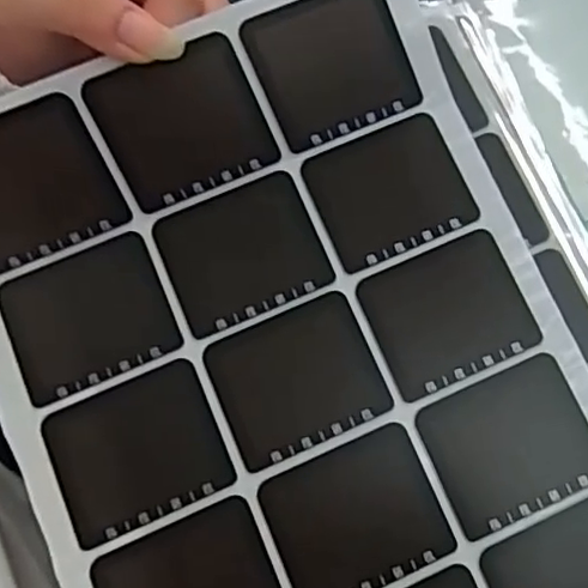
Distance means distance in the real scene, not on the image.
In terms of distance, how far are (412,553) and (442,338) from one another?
2.97 inches

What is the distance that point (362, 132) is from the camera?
28.1 centimetres

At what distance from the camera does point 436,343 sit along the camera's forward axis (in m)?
0.253

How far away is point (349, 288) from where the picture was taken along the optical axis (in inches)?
10.48

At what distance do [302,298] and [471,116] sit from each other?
9.7 centimetres

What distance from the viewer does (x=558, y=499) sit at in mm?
228

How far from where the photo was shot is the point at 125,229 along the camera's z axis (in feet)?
0.948

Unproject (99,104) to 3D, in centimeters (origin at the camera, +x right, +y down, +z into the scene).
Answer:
(-6.4, -6.5, 28.1)

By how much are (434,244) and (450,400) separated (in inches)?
2.32

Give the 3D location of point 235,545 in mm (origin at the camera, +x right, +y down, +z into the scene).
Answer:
(-17, 85, 248)

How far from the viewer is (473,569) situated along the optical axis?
22.9cm

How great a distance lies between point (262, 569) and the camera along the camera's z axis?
0.244 m

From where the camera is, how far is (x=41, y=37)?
0.282 m

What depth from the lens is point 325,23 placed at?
27.7 centimetres

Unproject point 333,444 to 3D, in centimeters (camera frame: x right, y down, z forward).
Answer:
(1.5, 5.3, 25.1)

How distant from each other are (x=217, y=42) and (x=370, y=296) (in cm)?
10.5
